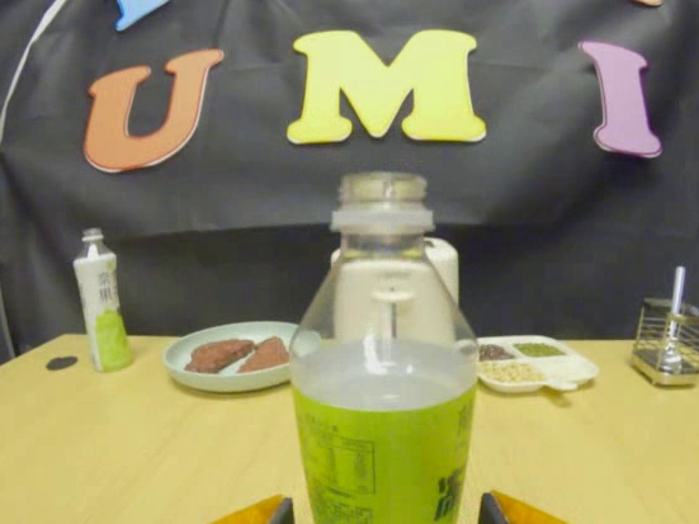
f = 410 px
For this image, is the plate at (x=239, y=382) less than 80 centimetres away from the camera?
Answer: yes
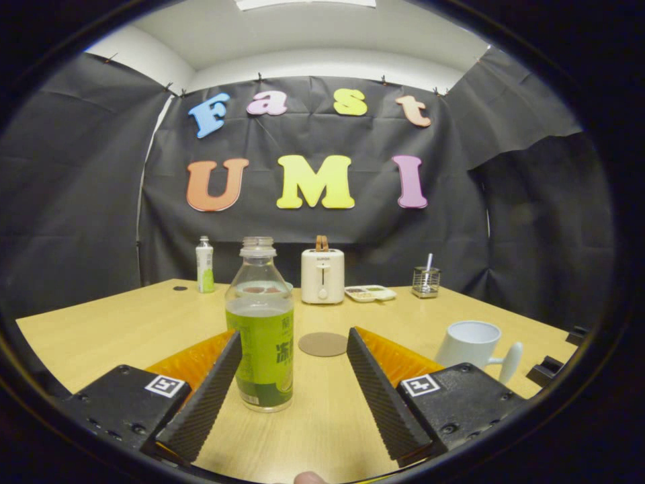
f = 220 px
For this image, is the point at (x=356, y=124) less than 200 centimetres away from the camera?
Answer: yes
